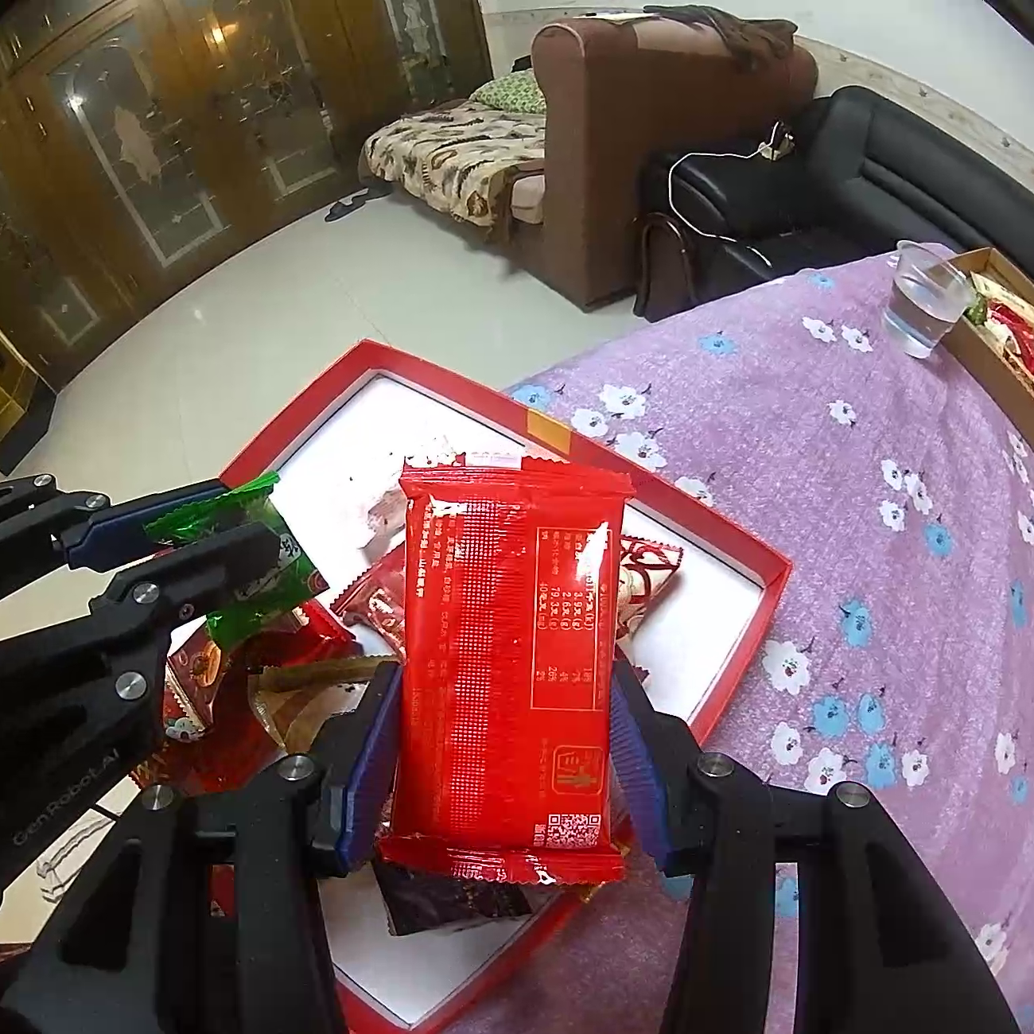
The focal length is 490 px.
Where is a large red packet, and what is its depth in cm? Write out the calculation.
Pixel: (505, 637)
Edges: (405, 667), (611, 672)
Apparent size = √((611 − 405)² + (672 − 667)²) = 206 px
Real size ≈ 4.8 cm
Distance from the camera = focal length × real size ÷ apparent size = 490 × 4.8 ÷ 206 = 11.4 cm
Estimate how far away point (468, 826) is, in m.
0.101
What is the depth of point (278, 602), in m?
0.149
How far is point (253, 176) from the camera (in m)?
1.778
